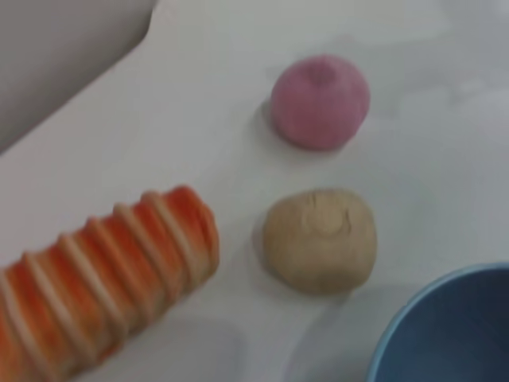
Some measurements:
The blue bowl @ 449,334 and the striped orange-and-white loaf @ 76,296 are 170 millimetres apart.
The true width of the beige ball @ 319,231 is 59 millimetres.
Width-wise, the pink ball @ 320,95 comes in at 60 millimetres.
